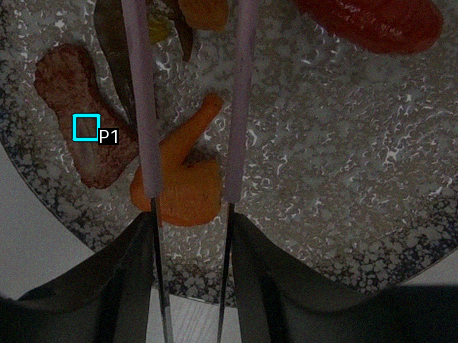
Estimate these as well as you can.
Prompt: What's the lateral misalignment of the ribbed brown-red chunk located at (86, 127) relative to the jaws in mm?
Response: 57 mm to the left

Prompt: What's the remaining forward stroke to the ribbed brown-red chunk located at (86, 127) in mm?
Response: about 68 mm

